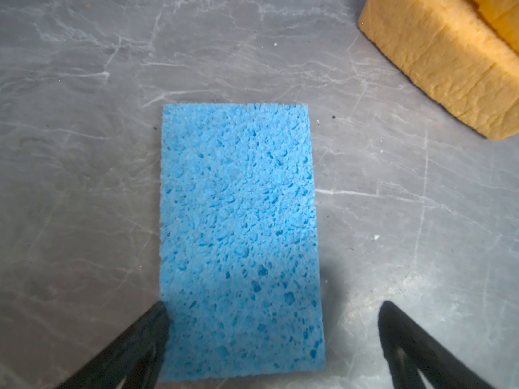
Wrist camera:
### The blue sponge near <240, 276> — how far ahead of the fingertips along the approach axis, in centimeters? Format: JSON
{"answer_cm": 1.3}

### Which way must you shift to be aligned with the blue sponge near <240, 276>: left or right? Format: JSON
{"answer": "left"}

